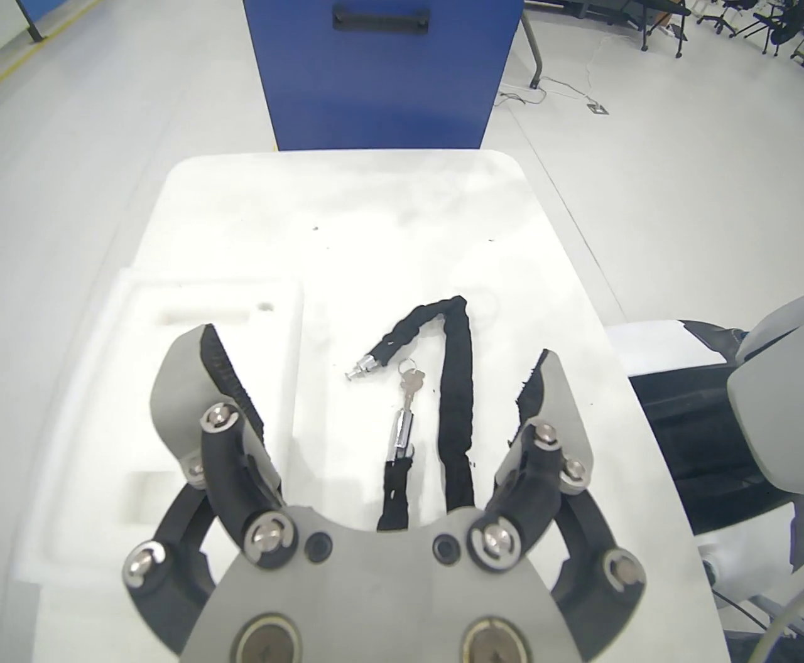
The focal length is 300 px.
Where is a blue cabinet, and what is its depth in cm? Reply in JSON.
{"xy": [383, 68], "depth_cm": 46.5}
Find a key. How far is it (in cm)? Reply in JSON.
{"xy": [410, 379], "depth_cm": 32.7}
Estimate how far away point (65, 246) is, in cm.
115.6
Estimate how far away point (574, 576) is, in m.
0.065
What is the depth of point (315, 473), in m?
0.280
